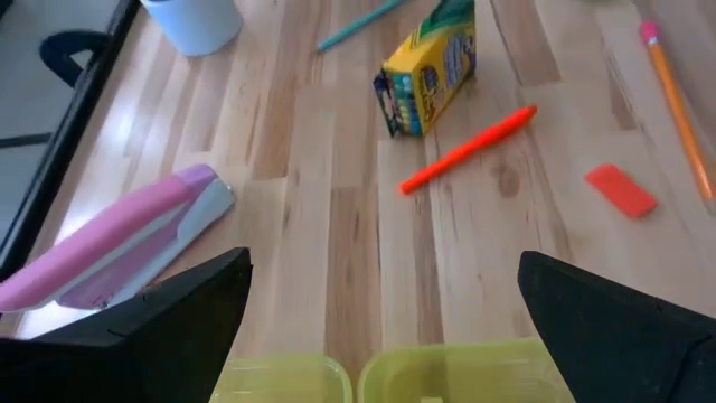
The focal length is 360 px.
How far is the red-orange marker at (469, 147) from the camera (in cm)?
32.6
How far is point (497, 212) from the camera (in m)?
0.300
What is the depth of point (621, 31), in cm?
36.3
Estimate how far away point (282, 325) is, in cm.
29.0
